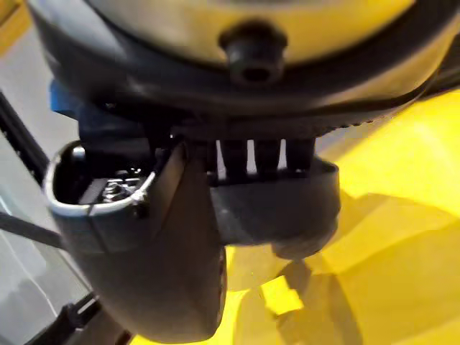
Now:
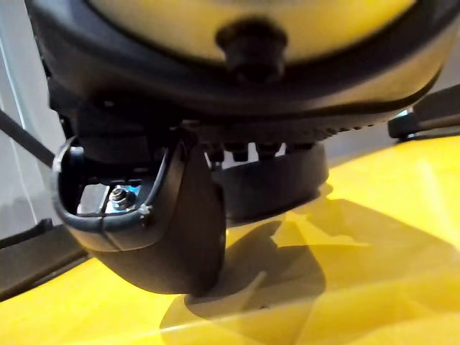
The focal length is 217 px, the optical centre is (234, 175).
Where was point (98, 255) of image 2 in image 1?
on the gripper
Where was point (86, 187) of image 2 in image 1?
moved
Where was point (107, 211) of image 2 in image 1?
moved
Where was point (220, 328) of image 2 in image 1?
out of view
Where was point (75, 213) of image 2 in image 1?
on the gripper
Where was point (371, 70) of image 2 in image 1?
on the gripper
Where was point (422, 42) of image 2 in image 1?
on the gripper
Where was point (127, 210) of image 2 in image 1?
moved
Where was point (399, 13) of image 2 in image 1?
on the gripper
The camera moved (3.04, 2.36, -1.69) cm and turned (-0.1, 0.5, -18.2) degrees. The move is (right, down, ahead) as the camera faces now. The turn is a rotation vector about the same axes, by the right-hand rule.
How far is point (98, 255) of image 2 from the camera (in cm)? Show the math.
Match in image 1: it moves with the camera, so can't triangulate
Depth ≈ 6.3 cm
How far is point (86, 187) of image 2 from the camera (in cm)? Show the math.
Match in image 1: it moved, so can't triangulate
Depth ≈ 6.4 cm
